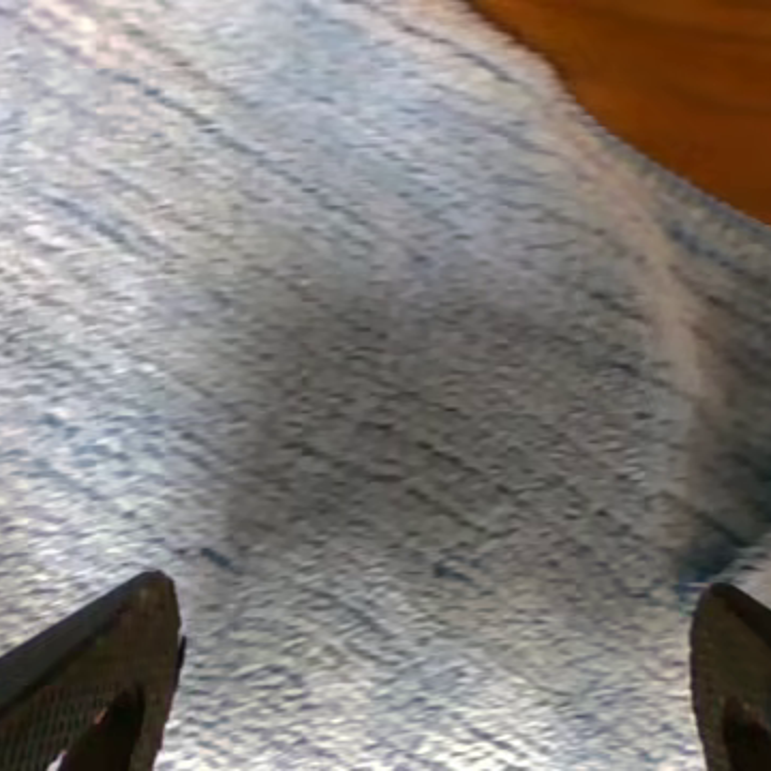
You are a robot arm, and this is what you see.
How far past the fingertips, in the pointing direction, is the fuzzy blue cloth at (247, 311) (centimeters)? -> Approx. 3.9 cm
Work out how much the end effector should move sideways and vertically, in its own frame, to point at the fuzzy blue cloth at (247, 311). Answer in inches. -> Left by 1.2 in, up by 1.3 in
